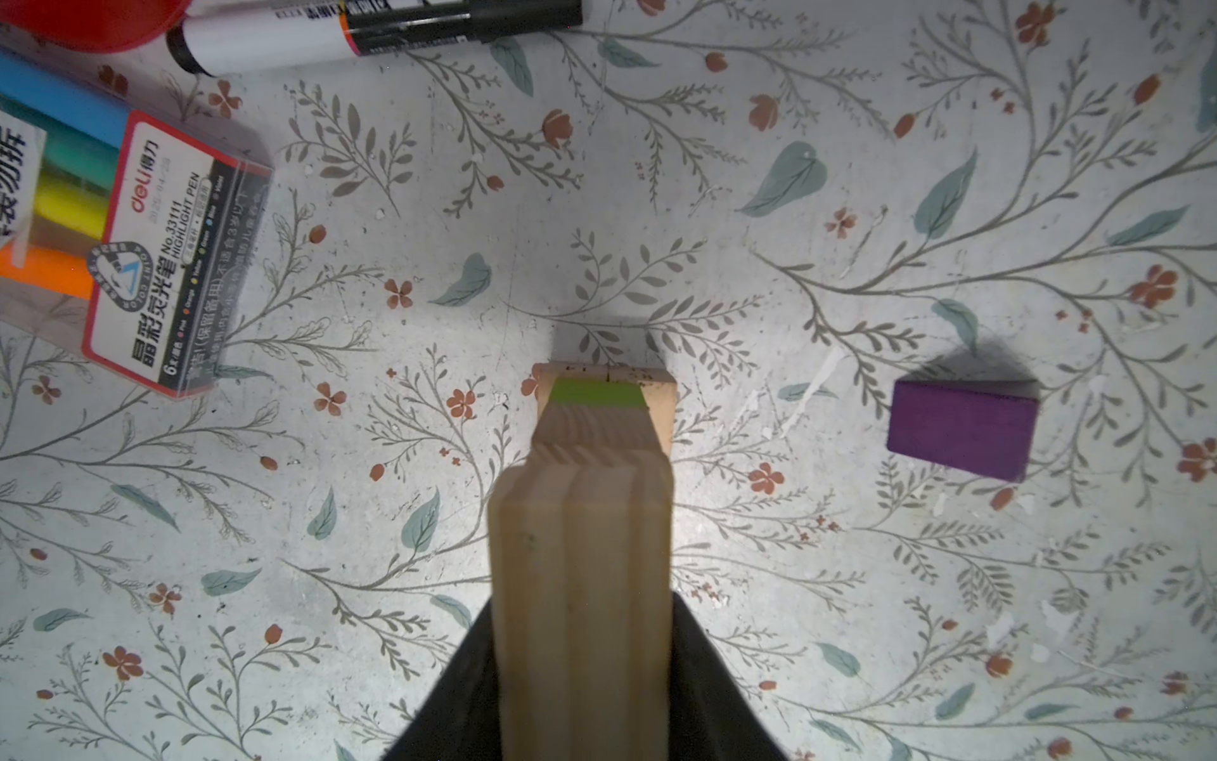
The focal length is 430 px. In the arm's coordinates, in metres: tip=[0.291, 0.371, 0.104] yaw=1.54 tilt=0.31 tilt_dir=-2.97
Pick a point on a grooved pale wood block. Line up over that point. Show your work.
Grooved pale wood block: at (583, 527)
Where the gripper would land: (581, 615)
Gap right in the picture ≈ 0.002 m
Gap up in the picture ≈ 0.033 m
Picture right, in the arm's axes = (cos(yaw), sin(yaw)) = (cos(1.54), sin(1.54)) = (0.031, 1.000)
Picture up, in the arm's axes = (-sin(yaw), cos(yaw)) = (-1.000, 0.031)
Move = gap right × picture right + gap up × picture up = 0.002 × (0.031, 1.000) + 0.033 × (-1.000, 0.031) = (-0.033, 0.003) m
Target = tip + move = (0.291, 0.371) + (-0.033, 0.003) = (0.258, 0.374) m
Distance to move = √((-0.033)² + 0.003²) = 0.033 m
Lined up before moving (within 0.02 m)? 0.033 ≥ 0.02, so no
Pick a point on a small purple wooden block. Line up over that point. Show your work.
Small purple wooden block: at (961, 429)
Where the gripper would land: (581, 615)
Gap right in the picture ≈ 0.142 m
Gap up in the picture ≈ 0.018 m
Picture right, in the arm's axes = (cos(yaw), sin(yaw)) = (cos(1.54), sin(1.54)) = (0.031, 1.000)
Picture up, in the arm's axes = (-sin(yaw), cos(yaw)) = (-1.000, 0.031)
Move = gap right × picture right + gap up × picture up = 0.142 × (0.031, 1.000) + 0.018 × (-1.000, 0.031) = (-0.014, 0.143) m
Target = tip + move = (0.291, 0.371) + (-0.014, 0.143) = (0.277, 0.514) m
Distance to move = √((-0.014)² + 0.143²) = 0.144 m
Lined up before moving (within 0.02 m)? 0.144 ≥ 0.02, so no
